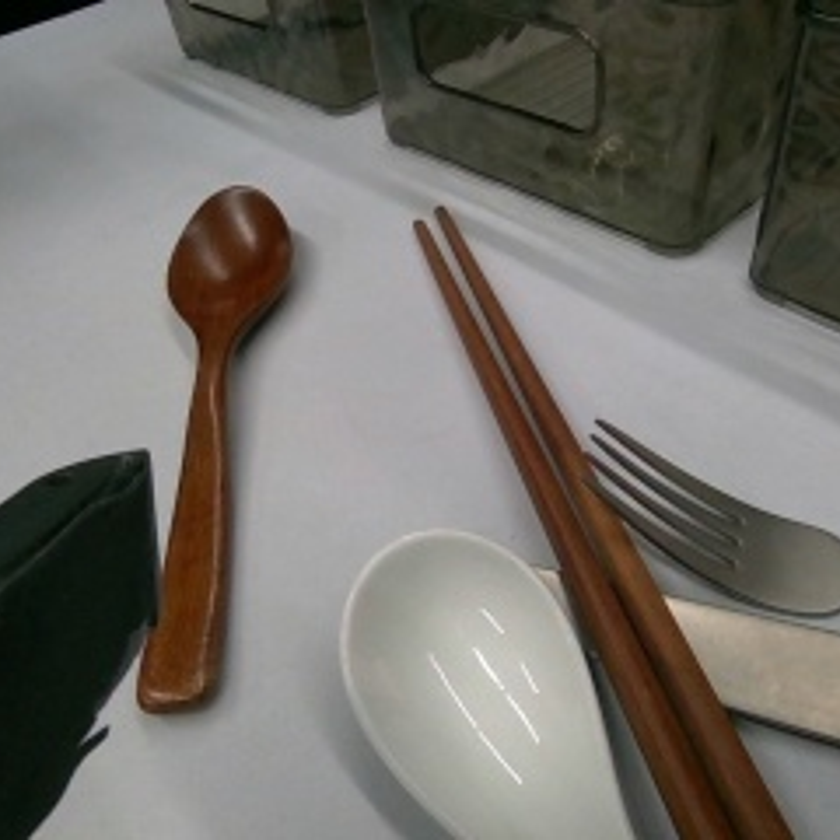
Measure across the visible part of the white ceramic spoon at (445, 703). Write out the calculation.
Real size ≈ 4.1 cm
Edge pixels: (360, 726), (584, 668)
Apparent size = √((584 − 360)² + (726 − 668)²) = 231 px
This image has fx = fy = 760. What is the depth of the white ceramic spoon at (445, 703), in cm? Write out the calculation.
Depth = focal length × real size ÷ apparent size = 760 × 4.1 ÷ 231 = 13.5 cm
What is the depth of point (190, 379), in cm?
22.8
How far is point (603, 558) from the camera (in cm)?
15.5
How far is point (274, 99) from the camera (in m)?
0.364
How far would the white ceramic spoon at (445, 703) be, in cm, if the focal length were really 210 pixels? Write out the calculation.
Depth = focal length × real size ÷ apparent size = 210 × 4.1 ÷ 231 = 3.7 cm
